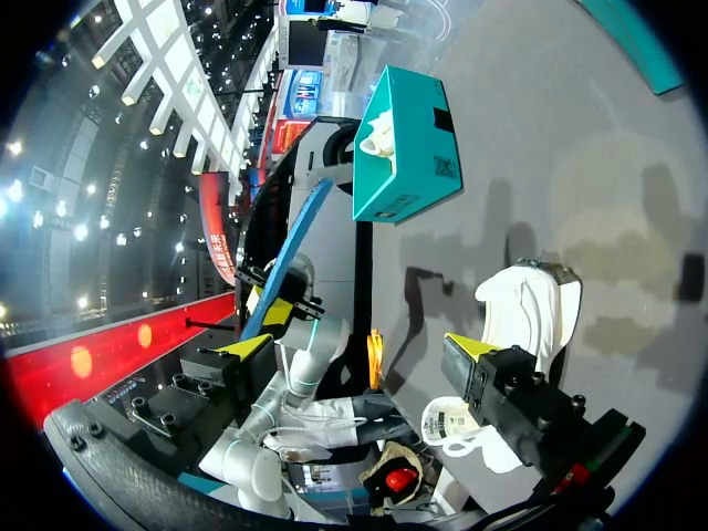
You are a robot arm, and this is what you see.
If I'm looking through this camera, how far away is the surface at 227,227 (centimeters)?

571.5

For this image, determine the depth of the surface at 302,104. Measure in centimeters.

604.7

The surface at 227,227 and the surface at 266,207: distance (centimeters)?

408.6

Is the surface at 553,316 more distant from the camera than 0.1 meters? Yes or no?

yes

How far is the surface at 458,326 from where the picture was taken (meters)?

0.407

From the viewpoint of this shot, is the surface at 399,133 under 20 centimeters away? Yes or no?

no

